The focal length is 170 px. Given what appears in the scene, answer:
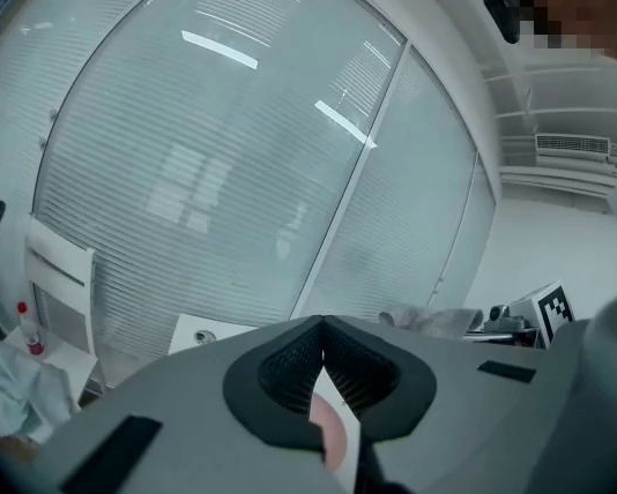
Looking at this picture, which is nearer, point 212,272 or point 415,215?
point 212,272

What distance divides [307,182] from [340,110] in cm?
31.0

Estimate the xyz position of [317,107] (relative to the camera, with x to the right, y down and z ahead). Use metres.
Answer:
(0.025, -0.478, 0.494)

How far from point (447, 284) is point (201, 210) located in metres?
1.71

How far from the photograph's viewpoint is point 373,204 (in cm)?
68.9

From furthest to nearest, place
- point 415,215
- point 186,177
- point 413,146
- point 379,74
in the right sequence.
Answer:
point 415,215, point 413,146, point 379,74, point 186,177

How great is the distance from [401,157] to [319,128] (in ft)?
1.41

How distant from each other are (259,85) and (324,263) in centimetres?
66.0

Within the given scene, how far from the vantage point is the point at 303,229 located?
1.987 ft

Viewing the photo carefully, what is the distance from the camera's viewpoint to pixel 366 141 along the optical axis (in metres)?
0.60

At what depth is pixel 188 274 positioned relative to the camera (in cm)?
50.1

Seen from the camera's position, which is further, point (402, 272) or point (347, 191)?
point (402, 272)

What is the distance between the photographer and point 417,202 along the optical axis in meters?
0.80

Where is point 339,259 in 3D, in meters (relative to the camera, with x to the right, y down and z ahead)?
(0.123, 0.050, 0.694)

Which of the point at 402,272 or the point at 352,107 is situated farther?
the point at 402,272

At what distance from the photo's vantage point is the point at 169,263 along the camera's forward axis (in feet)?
1.54

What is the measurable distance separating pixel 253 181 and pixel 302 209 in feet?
0.60

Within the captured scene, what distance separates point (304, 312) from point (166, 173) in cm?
68.0

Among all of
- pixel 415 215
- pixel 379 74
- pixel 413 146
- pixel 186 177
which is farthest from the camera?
pixel 415 215

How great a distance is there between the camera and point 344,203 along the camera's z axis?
0.63 meters

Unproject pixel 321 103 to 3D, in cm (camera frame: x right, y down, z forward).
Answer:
(4.1, -50.1, 49.3)

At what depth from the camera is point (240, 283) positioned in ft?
1.89

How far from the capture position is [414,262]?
91.3cm
